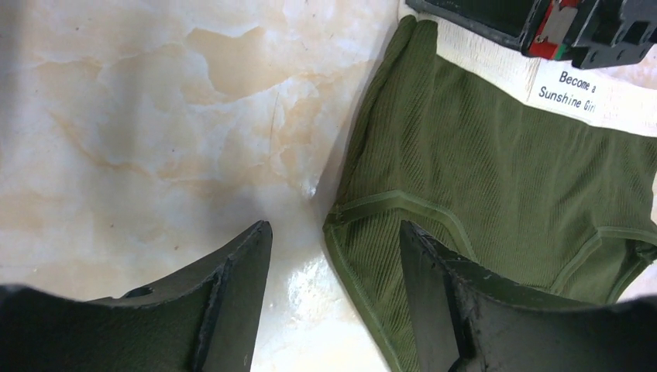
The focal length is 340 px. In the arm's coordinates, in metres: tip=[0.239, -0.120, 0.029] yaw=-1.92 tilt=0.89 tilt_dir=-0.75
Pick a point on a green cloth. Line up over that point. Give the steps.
Green cloth: pixel (523, 184)
Going straight down, the gripper lands at: (318, 222)
Error right in the picture: about 0.150 m
Error up in the picture: about 0.015 m
Picture right, in the arm's axes = (cos(yaw), sin(yaw)) = (cos(-1.92), sin(-1.92)) = (-0.342, -0.940)
Picture up, in the arm's axes = (-sin(yaw), cos(yaw)) = (0.940, -0.342)
Move = error right * picture right + error up * picture up = 0.150 * (-0.342, -0.940) + 0.015 * (0.940, -0.342) = (-0.037, -0.146) m
New position = tip + move = (0.239, -0.120) + (-0.037, -0.146) = (0.202, -0.266) m
Length of the move = sqrt((-0.037)^2 + (-0.146)^2) = 0.151 m
Lined up already (within 0.02 m)? 0.151 >= 0.02, so no
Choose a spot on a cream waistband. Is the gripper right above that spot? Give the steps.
Cream waistband: pixel (583, 94)
Going straight down, the gripper lands at: (318, 222)
Error right in the picture: about 0.199 m
Error up in the picture: about 0.077 m
Picture right, in the arm's axes = (cos(yaw), sin(yaw)) = (cos(-1.92), sin(-1.92)) = (-0.342, -0.940)
Picture up, in the arm's axes = (-sin(yaw), cos(yaw)) = (0.940, -0.342)
Move = error right * picture right + error up * picture up = 0.199 * (-0.342, -0.940) + 0.077 * (0.940, -0.342) = (0.004, -0.213) m
New position = tip + move = (0.239, -0.120) + (0.004, -0.213) = (0.243, -0.333) m
Length of the move = sqrt(0.004^2 + (-0.213)^2) = 0.213 m
Lined up (within 0.02 m)? 0.213 >= 0.02, so no
